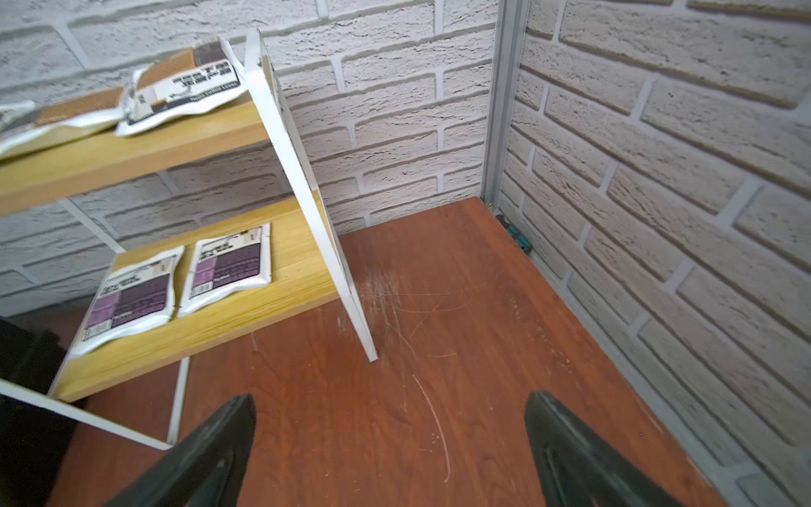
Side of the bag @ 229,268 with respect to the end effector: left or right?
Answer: Left
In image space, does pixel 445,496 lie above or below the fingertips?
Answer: Below
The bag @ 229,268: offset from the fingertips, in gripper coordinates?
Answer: Left: 18.7 centimetres, then down: 7.6 centimetres, then forward: 21.6 centimetres
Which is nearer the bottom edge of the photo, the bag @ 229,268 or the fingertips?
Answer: The fingertips
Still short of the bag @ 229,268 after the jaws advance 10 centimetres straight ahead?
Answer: Yes
